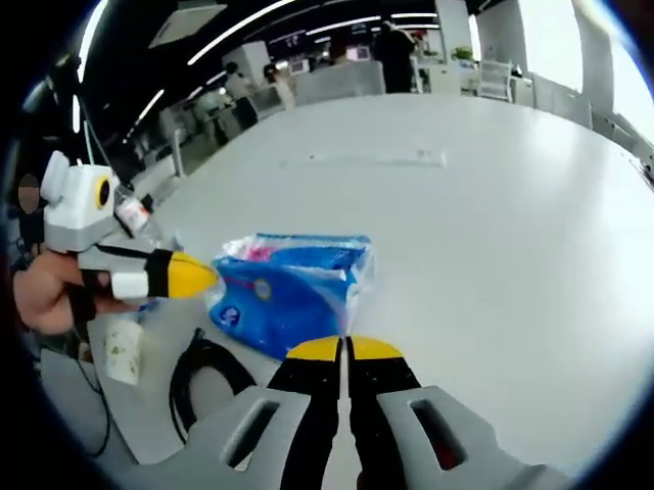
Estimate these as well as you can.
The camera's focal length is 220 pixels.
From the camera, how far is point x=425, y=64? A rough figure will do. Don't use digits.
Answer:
One hundred eighty-five centimetres
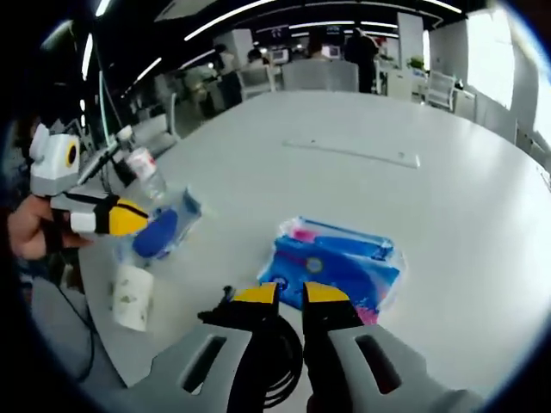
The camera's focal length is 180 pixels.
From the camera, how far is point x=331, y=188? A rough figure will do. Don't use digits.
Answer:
Twenty-eight centimetres
